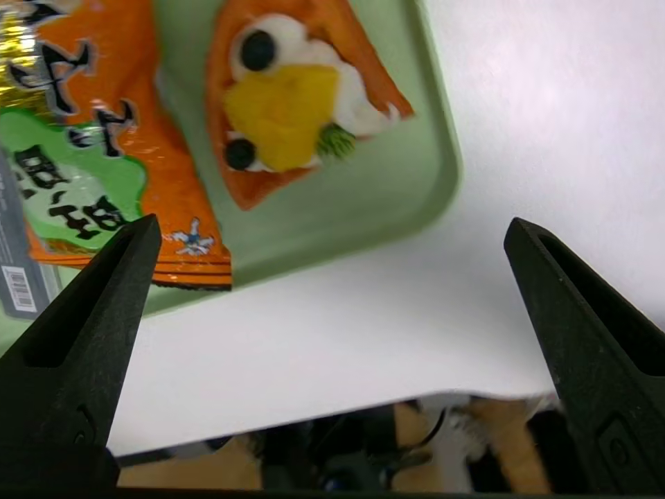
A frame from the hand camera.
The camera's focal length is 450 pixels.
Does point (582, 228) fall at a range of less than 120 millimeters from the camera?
no
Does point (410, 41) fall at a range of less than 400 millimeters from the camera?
yes
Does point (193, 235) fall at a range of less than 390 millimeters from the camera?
yes
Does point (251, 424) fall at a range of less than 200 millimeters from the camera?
no
